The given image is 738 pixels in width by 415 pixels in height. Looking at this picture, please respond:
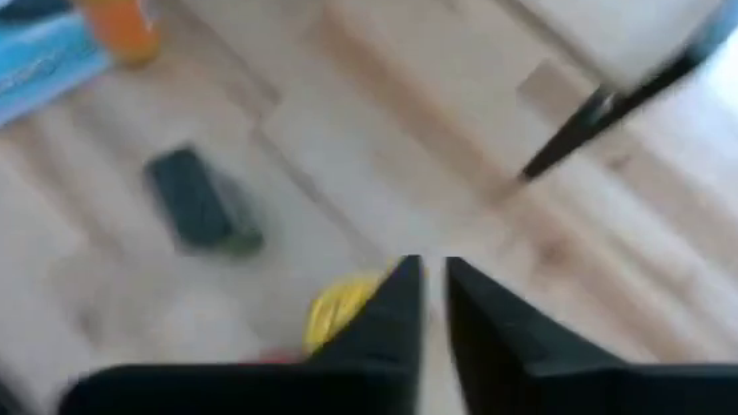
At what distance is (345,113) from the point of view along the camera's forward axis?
13.37 inches

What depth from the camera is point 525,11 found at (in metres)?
0.195

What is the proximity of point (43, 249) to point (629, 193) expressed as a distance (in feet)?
1.444

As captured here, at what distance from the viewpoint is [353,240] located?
0.320 m

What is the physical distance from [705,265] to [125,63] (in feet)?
1.565

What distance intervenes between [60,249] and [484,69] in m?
0.349

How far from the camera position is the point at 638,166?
1.067 ft

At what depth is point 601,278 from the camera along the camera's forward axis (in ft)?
1.014

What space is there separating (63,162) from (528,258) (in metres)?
0.358

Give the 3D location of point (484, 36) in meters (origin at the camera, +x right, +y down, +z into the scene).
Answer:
(0.097, -0.143, 0.350)

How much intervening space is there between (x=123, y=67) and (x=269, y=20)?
122mm

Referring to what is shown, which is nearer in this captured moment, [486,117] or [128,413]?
[128,413]

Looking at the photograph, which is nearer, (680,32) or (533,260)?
(680,32)

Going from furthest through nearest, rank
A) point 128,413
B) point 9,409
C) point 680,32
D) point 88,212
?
point 88,212 → point 9,409 → point 680,32 → point 128,413

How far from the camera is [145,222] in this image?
0.327 meters

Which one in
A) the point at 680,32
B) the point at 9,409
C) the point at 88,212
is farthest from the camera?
the point at 88,212

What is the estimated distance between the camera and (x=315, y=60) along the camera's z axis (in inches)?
13.75

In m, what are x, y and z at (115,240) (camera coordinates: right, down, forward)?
(-0.185, 0.024, 0.325)

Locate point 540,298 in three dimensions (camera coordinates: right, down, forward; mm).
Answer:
(126, 67, 308)

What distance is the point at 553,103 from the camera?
13.29 inches

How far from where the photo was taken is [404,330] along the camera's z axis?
0.219 ft

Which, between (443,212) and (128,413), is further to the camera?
(443,212)

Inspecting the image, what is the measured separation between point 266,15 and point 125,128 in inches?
5.64
